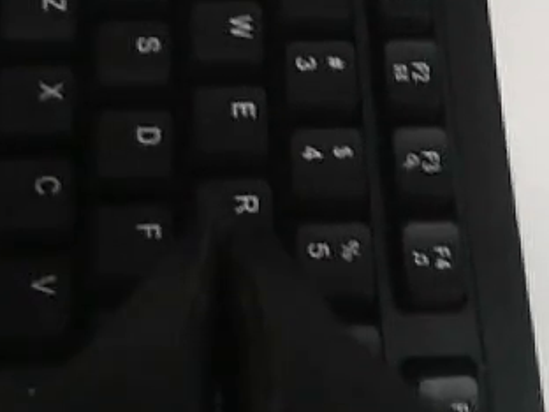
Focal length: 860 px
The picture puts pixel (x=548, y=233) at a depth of twenty centimetres.
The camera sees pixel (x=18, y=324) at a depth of sixteen centimetres.
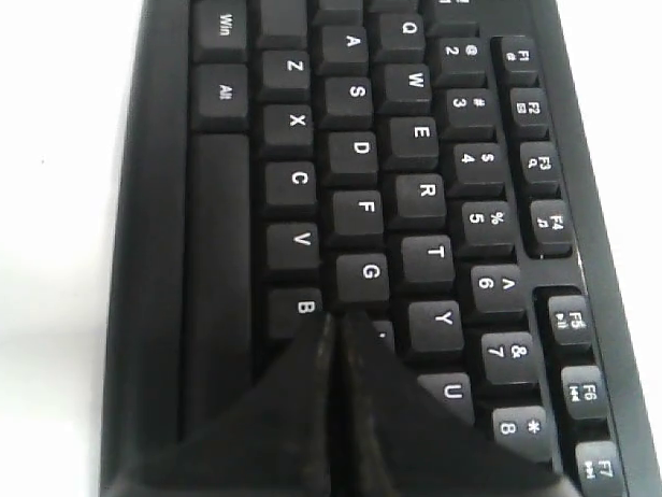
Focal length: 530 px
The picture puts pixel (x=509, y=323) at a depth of fifteen centimetres.
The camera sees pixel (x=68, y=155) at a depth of seventeen centimetres.
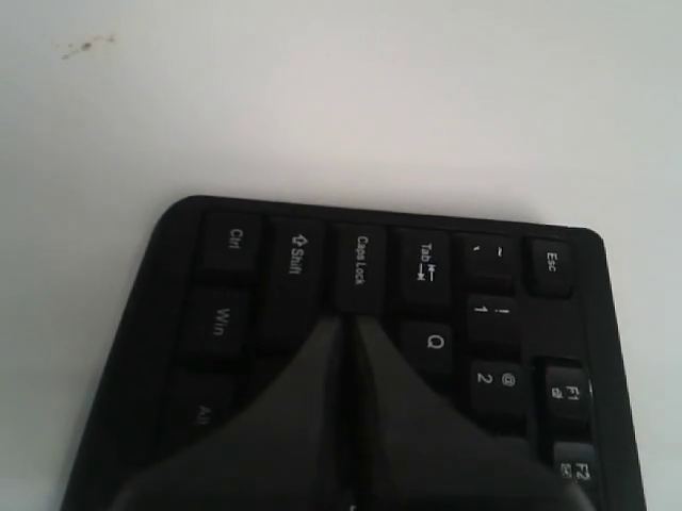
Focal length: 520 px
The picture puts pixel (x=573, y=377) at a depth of fourteen centimetres.
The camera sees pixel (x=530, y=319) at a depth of fifteen centimetres.
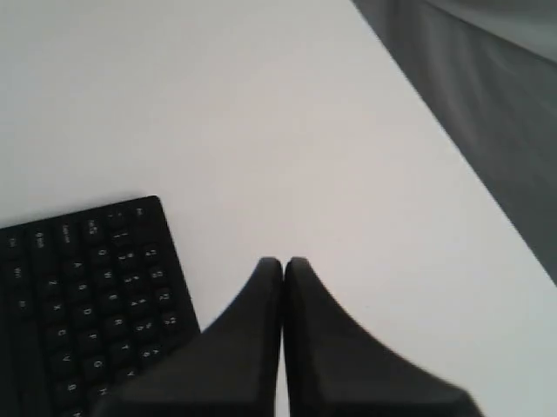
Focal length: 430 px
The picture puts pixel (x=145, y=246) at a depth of thirty-six centimetres.
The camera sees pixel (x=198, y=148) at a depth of forty-four centimetres.
